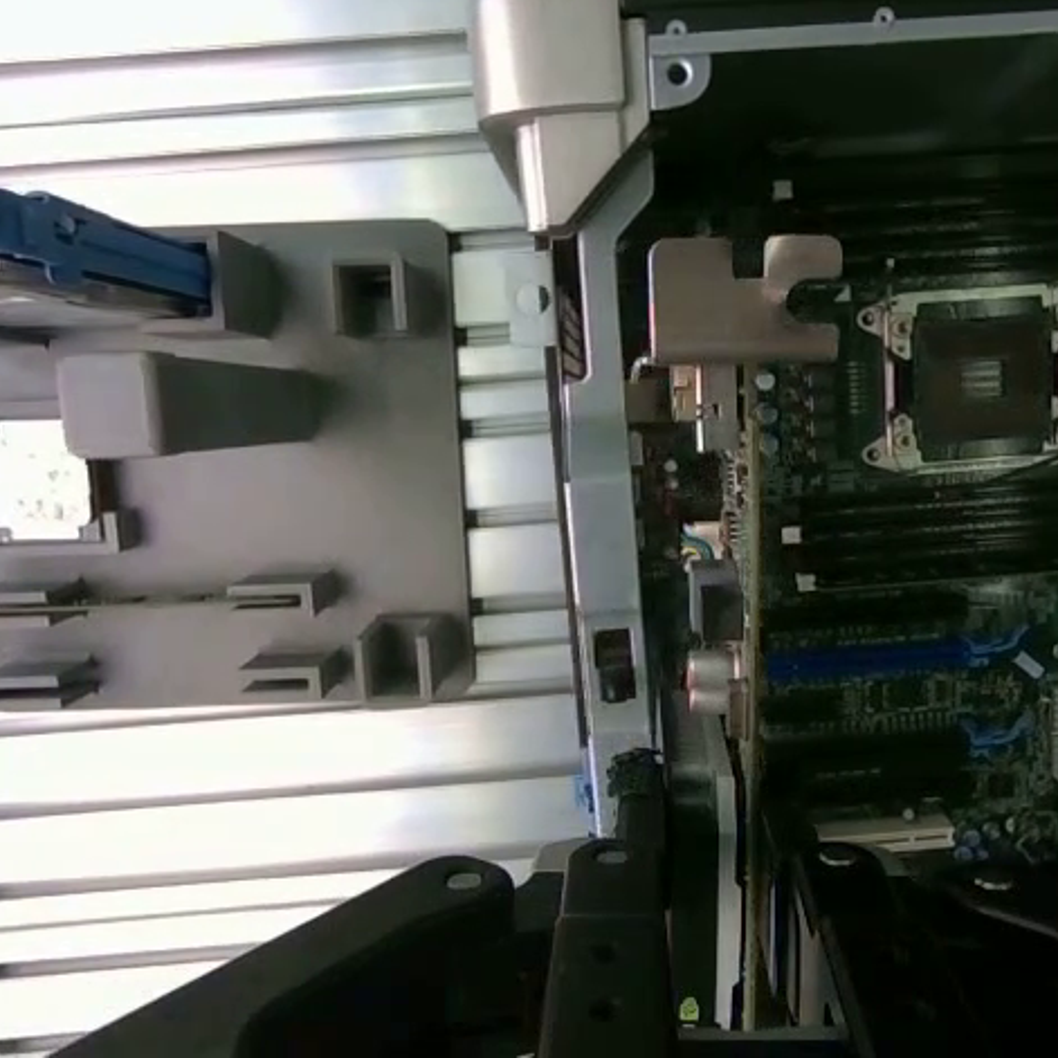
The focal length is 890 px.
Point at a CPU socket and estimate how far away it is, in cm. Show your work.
Pixel: (982, 362)
Opposite edges: (969, 290), (975, 460)
Size in pixels = sqrt((975 - 969)^2 + (460 - 290)^2) = 170 px
Real size ≈ 7.1 cm
Depth = focal length * real size / size in pixels = 890 * 7.1 / 170 = 37.2 cm
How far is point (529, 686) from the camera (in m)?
0.405
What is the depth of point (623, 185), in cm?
22.7
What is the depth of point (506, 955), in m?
0.099
